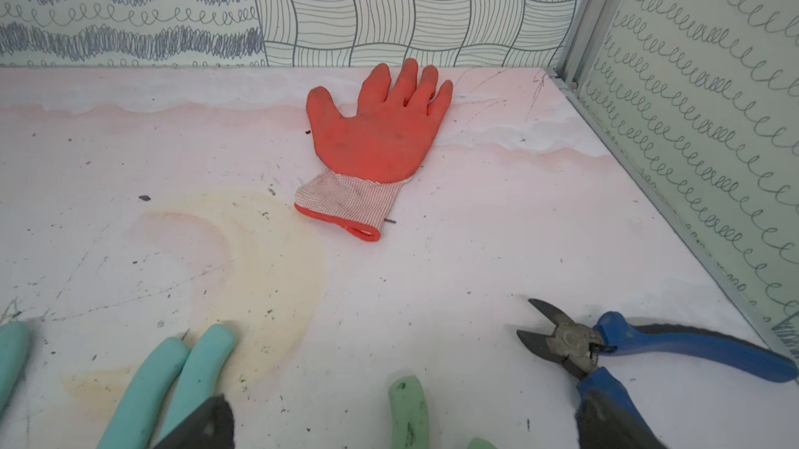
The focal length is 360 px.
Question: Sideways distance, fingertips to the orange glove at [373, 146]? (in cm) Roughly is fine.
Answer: Measured sideways from the fingers, the position of the orange glove at [373, 146] is 2 centimeters to the left.

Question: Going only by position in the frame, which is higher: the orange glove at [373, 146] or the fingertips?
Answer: The orange glove at [373, 146] is higher in the frame.

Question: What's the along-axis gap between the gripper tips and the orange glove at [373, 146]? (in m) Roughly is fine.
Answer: Measured along the approach axis, the fingertips are short of the orange glove at [373, 146] by 0.22 meters.

